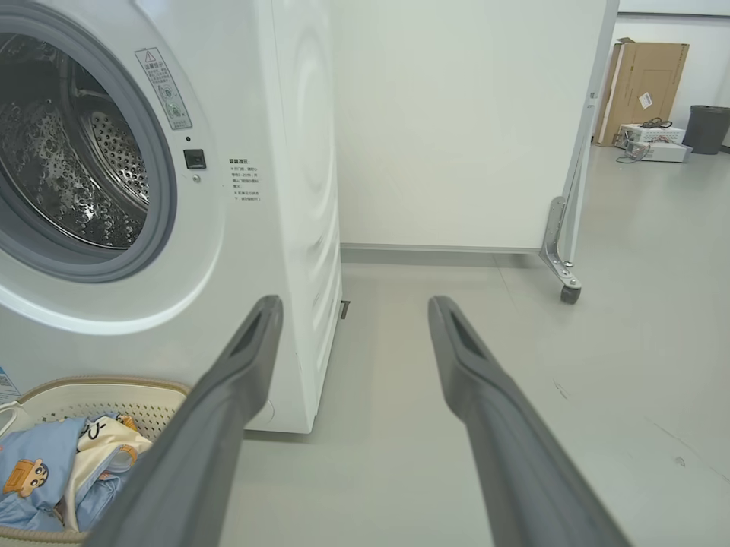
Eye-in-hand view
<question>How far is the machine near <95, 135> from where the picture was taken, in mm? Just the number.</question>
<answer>736</answer>
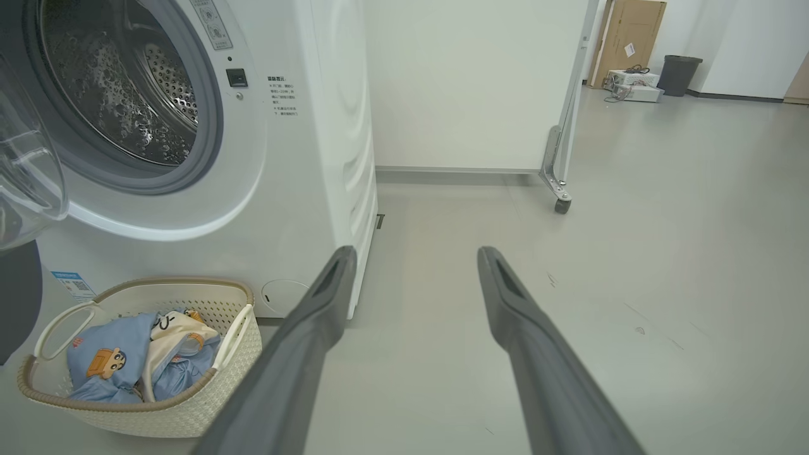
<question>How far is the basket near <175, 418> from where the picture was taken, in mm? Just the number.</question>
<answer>409</answer>
